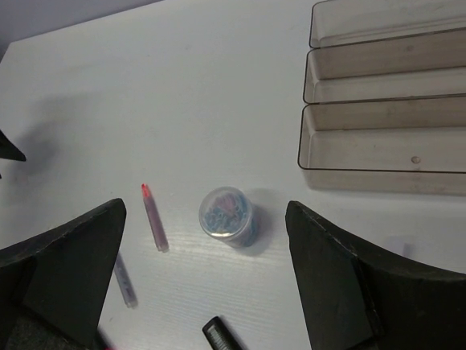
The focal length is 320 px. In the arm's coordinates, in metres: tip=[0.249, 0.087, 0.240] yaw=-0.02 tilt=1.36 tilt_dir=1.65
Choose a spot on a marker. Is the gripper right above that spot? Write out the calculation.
Marker: pixel (156, 225)
Where the gripper would land: (299, 273)
Error right in the image ≈ -0.182 m
Error up in the image ≈ 0.070 m
Image right, in the arm's axes = (cos(yaw), sin(yaw)) = (cos(-0.02), sin(-0.02)) = (1.000, -0.020)
Image up, in the arm's axes = (-sin(yaw), cos(yaw)) = (0.020, 1.000)
Move = error right × image right + error up × image up = -0.182 × (1.000, -0.020) + 0.070 × (0.020, 1.000) = (-0.181, 0.074) m
New position = tip + move = (0.249, 0.087) + (-0.181, 0.074) = (0.068, 0.161) m
Length of the move = √((-0.181)² + 0.074²) = 0.196 m
Lined up (within 0.02 m)? 0.196 ≥ 0.02, so no
